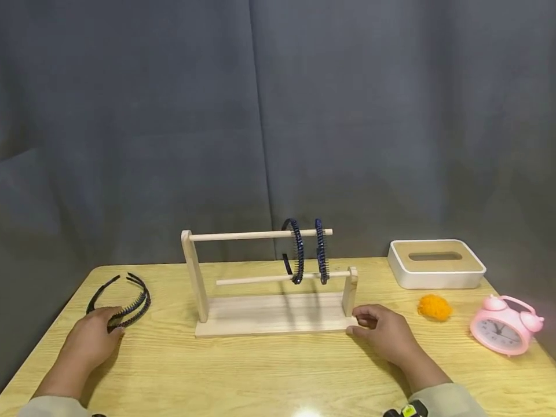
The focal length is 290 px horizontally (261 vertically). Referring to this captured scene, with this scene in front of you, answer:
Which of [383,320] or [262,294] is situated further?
[262,294]

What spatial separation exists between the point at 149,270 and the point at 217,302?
0.237 metres

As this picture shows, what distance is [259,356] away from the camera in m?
0.554

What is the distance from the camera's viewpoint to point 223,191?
0.650 meters

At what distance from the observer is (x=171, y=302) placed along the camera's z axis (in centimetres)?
66.4

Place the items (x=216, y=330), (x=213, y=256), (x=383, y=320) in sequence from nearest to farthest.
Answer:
(x=383, y=320) < (x=216, y=330) < (x=213, y=256)

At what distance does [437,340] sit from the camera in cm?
57.4

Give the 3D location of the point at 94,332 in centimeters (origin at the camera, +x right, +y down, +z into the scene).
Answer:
(-32.7, 24.3, 50.6)

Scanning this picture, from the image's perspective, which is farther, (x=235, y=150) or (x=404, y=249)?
(x=404, y=249)

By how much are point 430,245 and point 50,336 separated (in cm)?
87.7

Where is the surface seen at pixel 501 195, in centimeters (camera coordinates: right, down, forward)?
(45.0, -2.9, 60.2)

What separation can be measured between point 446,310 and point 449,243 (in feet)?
0.622

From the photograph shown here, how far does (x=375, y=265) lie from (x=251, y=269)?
32.0cm

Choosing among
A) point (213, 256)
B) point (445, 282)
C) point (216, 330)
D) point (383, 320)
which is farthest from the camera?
point (213, 256)

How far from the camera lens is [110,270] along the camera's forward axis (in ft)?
2.494

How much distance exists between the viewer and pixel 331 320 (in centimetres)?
60.9

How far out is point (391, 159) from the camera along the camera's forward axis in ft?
1.986

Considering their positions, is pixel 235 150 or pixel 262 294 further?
pixel 262 294

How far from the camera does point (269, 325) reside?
60.3cm

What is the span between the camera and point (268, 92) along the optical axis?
0.524m

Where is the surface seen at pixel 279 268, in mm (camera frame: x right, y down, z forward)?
(3, 172, 764)

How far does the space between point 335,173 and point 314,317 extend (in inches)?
13.33

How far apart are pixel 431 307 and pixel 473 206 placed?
9.97 inches
